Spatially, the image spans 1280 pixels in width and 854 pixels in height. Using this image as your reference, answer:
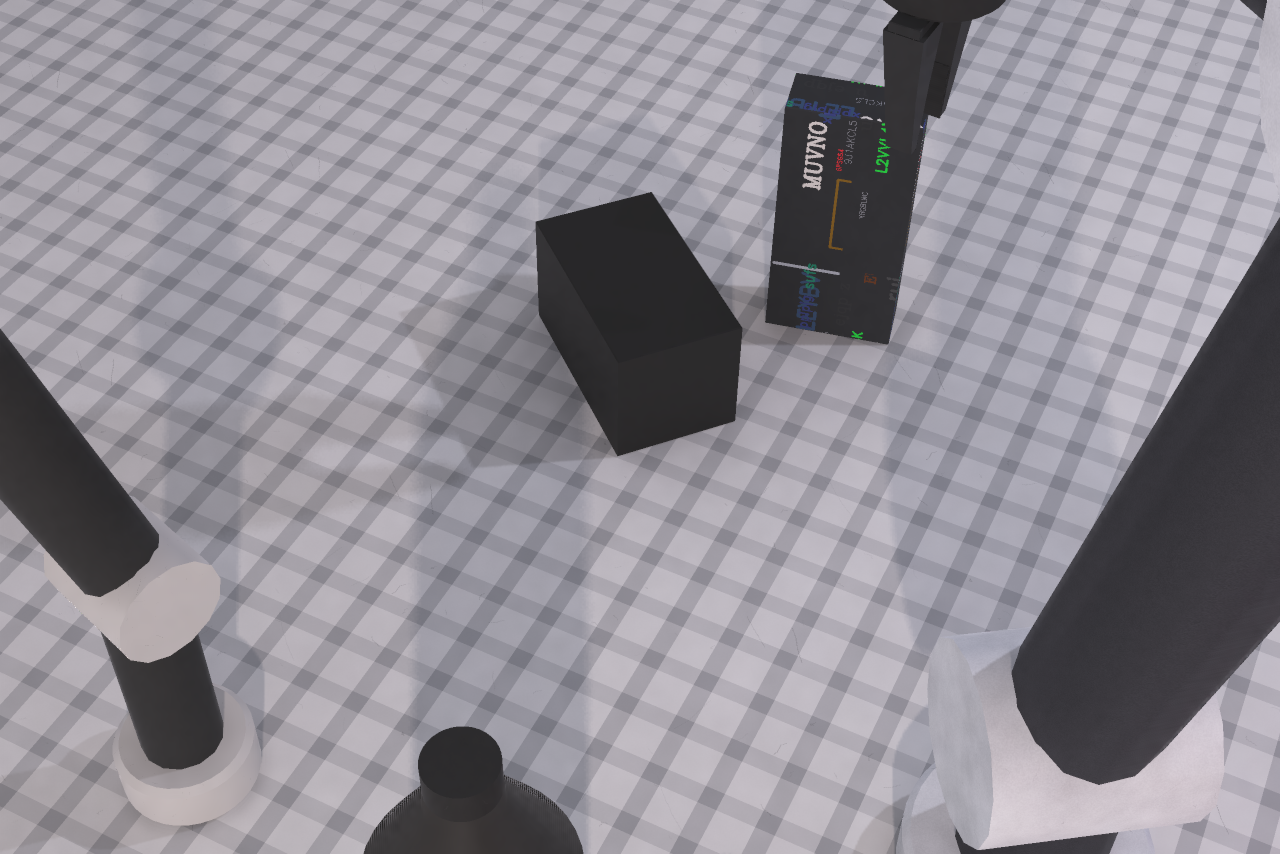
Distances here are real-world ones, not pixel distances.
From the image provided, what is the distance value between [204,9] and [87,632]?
0.665 meters

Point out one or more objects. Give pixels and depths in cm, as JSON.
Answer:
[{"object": "box", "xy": [840, 212], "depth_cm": 114.3}]

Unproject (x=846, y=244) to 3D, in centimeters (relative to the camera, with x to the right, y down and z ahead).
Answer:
(13.8, -12.2, 116.1)

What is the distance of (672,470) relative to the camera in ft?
3.714

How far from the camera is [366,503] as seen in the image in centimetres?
110.9

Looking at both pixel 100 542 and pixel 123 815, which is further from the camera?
pixel 123 815

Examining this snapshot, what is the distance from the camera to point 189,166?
1.343m

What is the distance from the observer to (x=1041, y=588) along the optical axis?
1069mm

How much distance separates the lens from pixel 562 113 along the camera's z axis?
4.583ft

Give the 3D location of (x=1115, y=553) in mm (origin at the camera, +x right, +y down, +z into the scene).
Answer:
(178, 47, 649)

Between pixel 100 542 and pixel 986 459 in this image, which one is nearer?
pixel 100 542

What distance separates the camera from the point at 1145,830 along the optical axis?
3.002 ft

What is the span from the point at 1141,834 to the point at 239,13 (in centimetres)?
101.3

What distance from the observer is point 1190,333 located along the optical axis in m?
1.230

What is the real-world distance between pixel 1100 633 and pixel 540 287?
60.7cm

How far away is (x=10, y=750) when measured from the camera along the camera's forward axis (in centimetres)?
97.8

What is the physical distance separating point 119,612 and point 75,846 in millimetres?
200

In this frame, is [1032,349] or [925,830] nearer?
[925,830]
